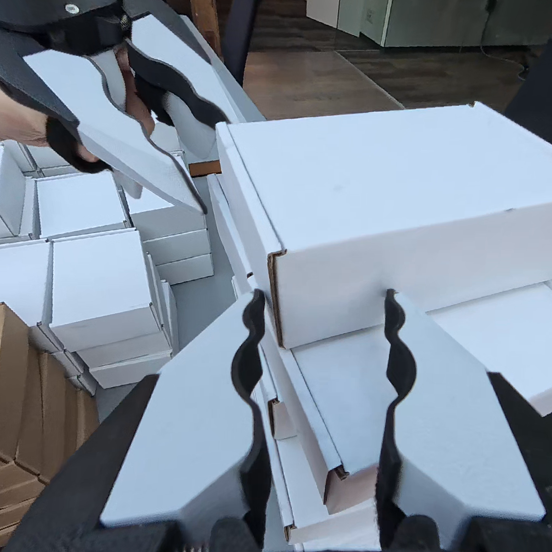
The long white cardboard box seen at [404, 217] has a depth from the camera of 133 millimetres.
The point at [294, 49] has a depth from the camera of 4227 millimetres.
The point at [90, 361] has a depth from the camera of 514 millimetres.
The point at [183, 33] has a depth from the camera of 237 millimetres.
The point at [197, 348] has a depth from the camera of 103 millimetres.
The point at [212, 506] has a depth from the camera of 63 millimetres.
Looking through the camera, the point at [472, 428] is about 68 millimetres away.
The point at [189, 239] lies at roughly 660 millimetres from the camera.
